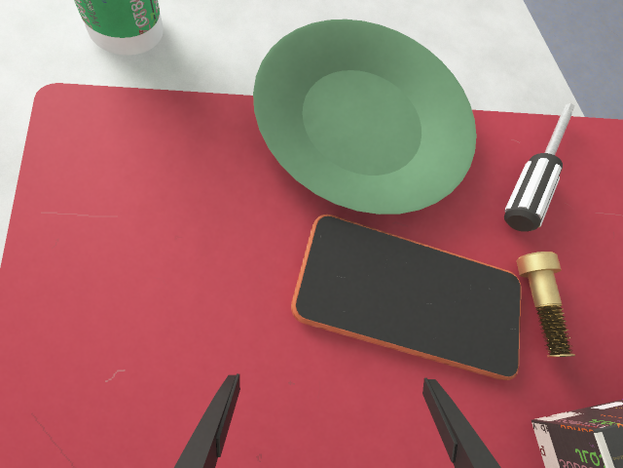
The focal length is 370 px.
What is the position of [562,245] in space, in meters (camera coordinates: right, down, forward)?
(0.190, 0.008, 0.283)

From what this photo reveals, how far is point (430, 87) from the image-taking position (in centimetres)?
29.6

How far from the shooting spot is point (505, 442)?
0.737 feet

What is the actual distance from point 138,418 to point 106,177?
0.14m

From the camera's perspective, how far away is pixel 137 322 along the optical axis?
208 mm

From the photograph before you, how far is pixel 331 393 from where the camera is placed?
0.706 feet

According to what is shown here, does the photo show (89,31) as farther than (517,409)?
Yes

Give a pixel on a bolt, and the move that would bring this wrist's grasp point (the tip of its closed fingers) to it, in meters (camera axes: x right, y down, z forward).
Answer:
(547, 299), offset (0.145, -0.022, 0.080)

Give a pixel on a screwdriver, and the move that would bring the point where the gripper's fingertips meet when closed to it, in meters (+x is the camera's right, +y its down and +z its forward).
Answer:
(537, 182), offset (0.154, -0.102, 0.105)

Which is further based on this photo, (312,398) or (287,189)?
(287,189)

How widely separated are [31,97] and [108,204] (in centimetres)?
9.1

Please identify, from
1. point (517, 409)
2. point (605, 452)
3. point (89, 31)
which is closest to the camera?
point (605, 452)

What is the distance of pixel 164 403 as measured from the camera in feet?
0.65

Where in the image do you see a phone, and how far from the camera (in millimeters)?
(409, 297), 236 millimeters

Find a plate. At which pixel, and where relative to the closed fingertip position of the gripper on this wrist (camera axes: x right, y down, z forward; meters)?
(364,116), offset (0.031, -0.154, 0.120)

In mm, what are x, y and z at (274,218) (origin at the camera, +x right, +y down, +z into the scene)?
(-24, -10, 245)

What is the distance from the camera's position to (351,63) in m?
0.30

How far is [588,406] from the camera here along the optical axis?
24.3cm

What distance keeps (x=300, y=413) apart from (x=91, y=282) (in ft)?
0.46

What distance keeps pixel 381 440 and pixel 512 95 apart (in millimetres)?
299

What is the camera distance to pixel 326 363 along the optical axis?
220 millimetres
